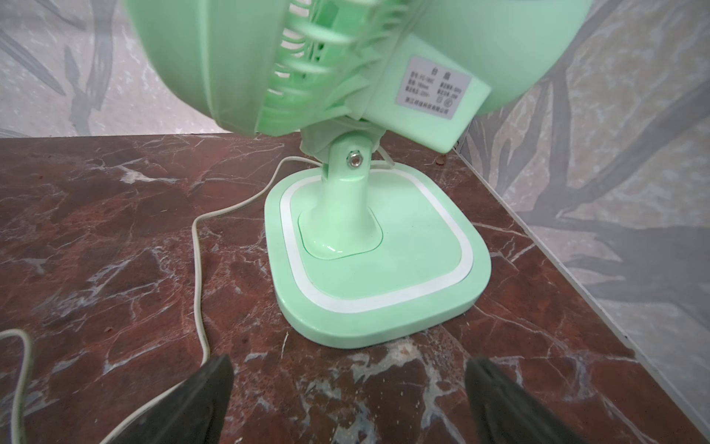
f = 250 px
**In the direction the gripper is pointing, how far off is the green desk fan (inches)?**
approx. 0.5 in

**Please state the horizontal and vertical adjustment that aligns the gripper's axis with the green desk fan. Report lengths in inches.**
0.8 in to the left; 3.5 in up

